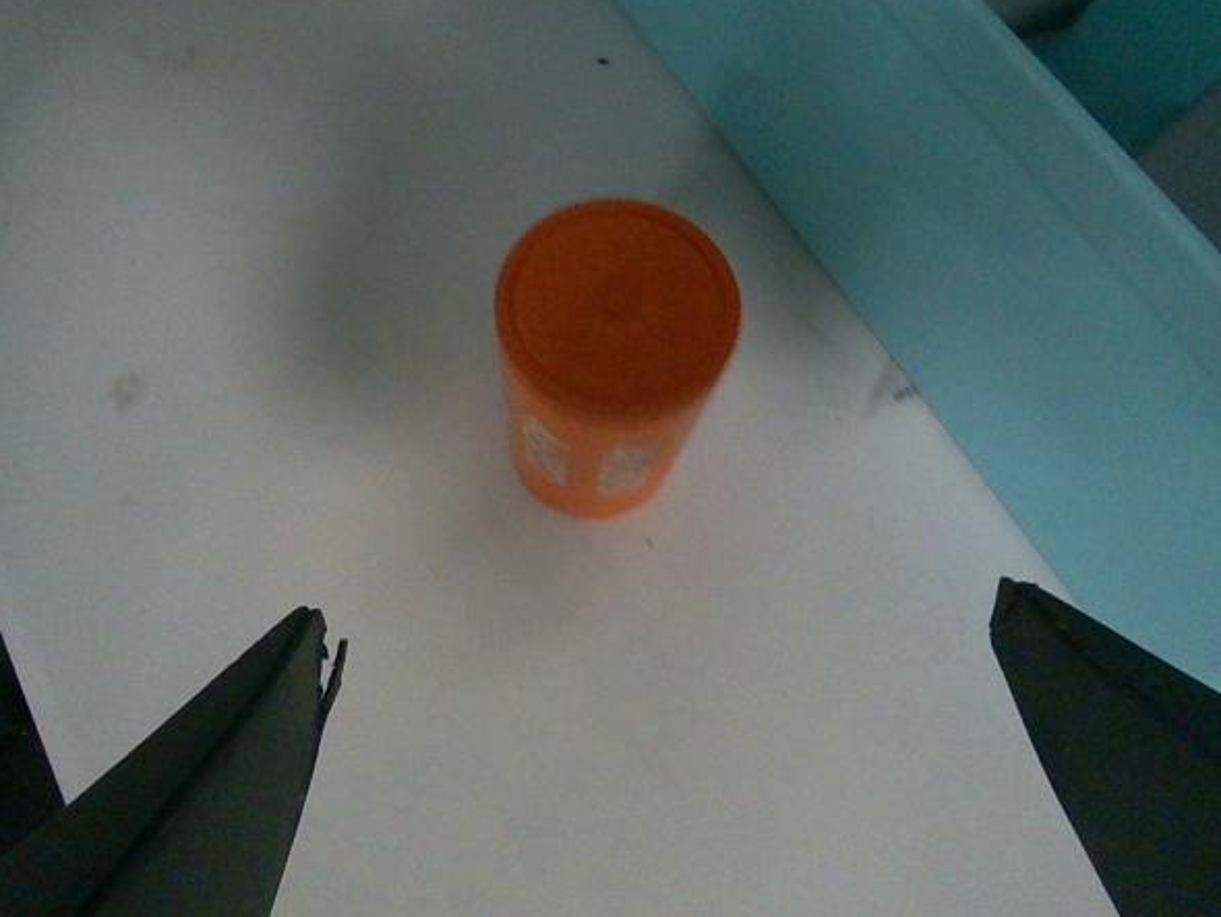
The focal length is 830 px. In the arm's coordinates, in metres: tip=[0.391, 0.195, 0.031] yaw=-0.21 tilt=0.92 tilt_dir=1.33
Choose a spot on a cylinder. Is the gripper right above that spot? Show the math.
Cylinder: at (615, 348)
Going straight down, the gripper lands at: (564, 698)
Error right in the image: about 0.003 m
Error up in the image: about 0.054 m
Image right, in the arm's axes = (cos(yaw), sin(yaw)) = (cos(-0.21), sin(-0.21)) = (0.978, -0.208)
Image up, in the arm's axes = (-sin(yaw), cos(yaw)) = (0.208, 0.978)
Move = error right * image right + error up * image up = 0.003 * (0.978, -0.208) + 0.054 * (0.208, 0.978) = (0.014, 0.052) m
New position = tip + move = (0.391, 0.195) + (0.014, 0.052) = (0.405, 0.247) m
Length of the move = sqrt(0.014^2 + 0.052^2) = 0.054 m
Lined up (within 0.02 m)? 0.054 >= 0.02, so no
